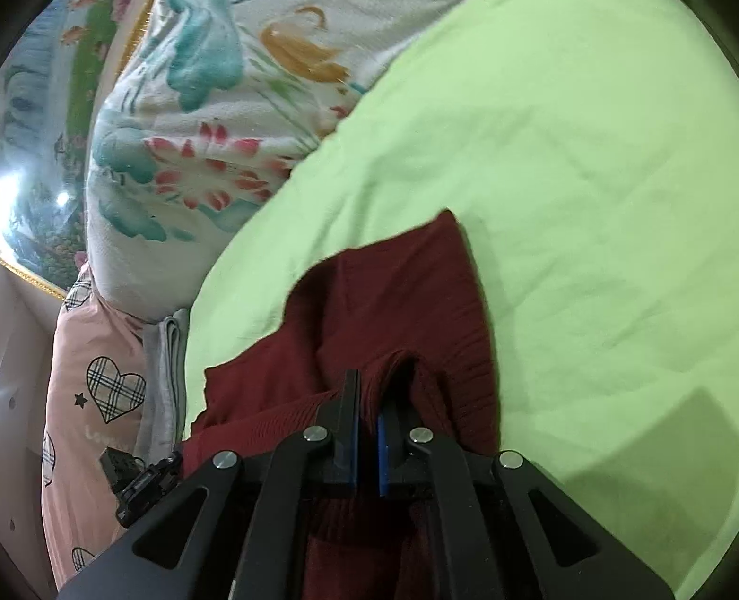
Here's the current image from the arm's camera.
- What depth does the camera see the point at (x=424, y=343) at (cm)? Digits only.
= 13.2
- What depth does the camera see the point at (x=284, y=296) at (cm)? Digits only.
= 29.6
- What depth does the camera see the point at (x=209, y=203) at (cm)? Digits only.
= 40.8
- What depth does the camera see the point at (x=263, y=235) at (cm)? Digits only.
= 37.8
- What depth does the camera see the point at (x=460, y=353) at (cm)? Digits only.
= 11.8
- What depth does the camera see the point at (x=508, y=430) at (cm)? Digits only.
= 9.3
